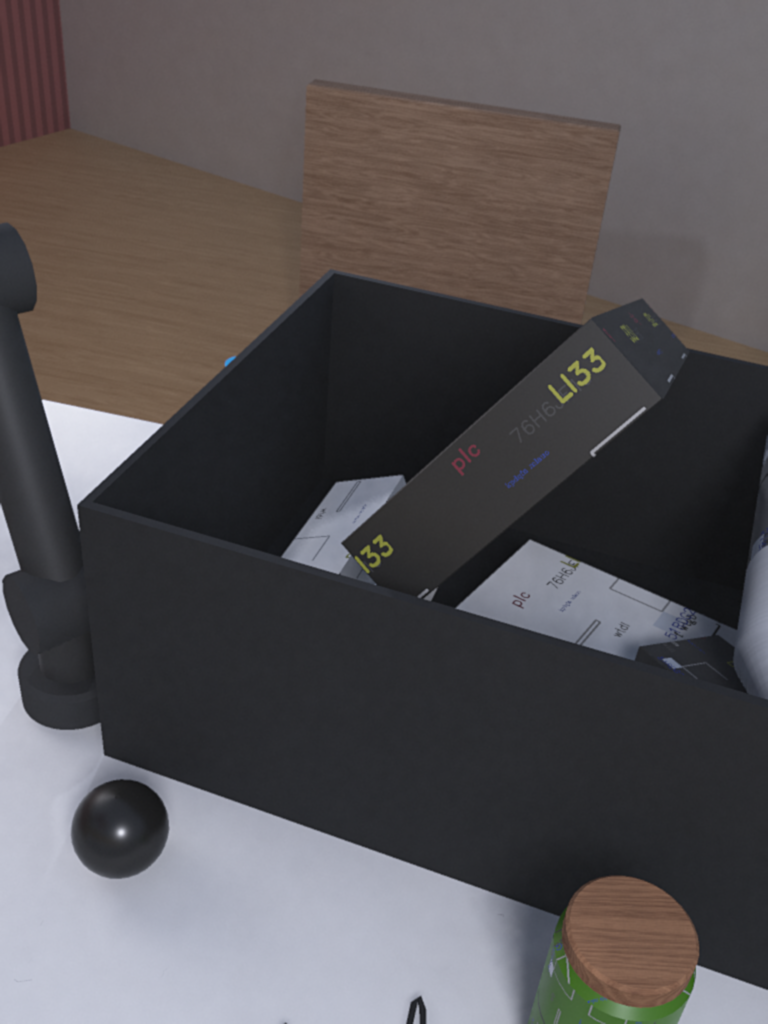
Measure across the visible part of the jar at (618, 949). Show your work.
True size ≈ 7.4 cm
Edge pixels: (549, 949), (698, 949)
Size in the image = 698 − 549 = 149 px
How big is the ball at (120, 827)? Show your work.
True size ≈ 5.9 cm
Edge pixels: (120, 779), (120, 878)
Size in the image = 878 − 779 = 99 px
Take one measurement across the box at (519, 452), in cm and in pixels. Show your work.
True size ≈ 5.7 cm
Edge pixels: (485, 414), (552, 489)
Size in the image = √((552 − 485)² + (489 − 414)²) = 101 px
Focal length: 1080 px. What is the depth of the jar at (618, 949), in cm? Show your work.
Distance = focal length × true size / size in the image = 1080 × 7.4 / 149 = 53.6 cm
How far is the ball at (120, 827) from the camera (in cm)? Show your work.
Distance = focal length × true size / size in the image = 1080 × 5.9 / 99 = 64.4 cm
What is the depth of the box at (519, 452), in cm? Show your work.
Distance = focal length × true size / size in the image = 1080 × 5.7 / 101 = 61.0 cm
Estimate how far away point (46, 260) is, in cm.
358.6
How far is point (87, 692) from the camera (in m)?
0.771
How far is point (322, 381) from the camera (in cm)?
99.4
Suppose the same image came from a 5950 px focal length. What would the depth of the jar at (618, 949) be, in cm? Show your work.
Distance = focal length × true size / size in the image = 5950 × 7.4 / 149 = 295.5 cm
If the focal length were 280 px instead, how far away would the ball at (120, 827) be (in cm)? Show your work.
Distance = focal length × true size / size in the image = 280 × 5.9 / 99 = 16.7 cm
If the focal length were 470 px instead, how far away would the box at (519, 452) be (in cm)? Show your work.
Distance = focal length × true size / size in the image = 470 × 5.7 / 101 = 26.5 cm
